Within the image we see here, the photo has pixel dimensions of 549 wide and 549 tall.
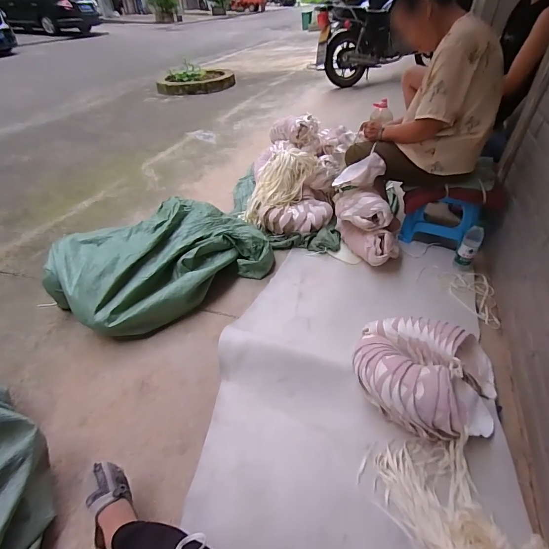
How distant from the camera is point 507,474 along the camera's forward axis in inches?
32.60

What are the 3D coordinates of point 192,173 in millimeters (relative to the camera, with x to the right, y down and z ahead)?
(-599, -736, 2462)

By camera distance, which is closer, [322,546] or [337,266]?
[322,546]

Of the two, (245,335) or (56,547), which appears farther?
(245,335)

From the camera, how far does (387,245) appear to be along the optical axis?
133.4 centimetres

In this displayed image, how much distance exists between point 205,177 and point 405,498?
217.3 cm

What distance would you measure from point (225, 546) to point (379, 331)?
0.667m

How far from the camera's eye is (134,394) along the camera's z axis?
1.050m

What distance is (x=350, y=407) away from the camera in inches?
37.11

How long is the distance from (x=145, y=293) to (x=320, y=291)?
2.231 ft

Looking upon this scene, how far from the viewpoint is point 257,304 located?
1312mm

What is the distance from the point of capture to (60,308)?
1.351 meters

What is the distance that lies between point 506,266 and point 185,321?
4.032 feet

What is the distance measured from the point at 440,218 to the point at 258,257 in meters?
1.033

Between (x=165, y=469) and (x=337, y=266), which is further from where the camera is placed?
(x=337, y=266)

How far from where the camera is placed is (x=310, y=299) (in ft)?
4.424

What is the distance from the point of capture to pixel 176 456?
35.63 inches

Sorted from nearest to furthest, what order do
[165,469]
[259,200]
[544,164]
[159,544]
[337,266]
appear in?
[159,544], [165,469], [544,164], [337,266], [259,200]

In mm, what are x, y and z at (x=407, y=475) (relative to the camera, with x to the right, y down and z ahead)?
(322, 485, 817)

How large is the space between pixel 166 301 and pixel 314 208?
2.758 feet

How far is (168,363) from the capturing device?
3.719 ft

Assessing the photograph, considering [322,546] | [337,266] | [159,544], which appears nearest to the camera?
[159,544]

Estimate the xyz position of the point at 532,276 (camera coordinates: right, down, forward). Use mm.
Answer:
(790, 5, 1032)
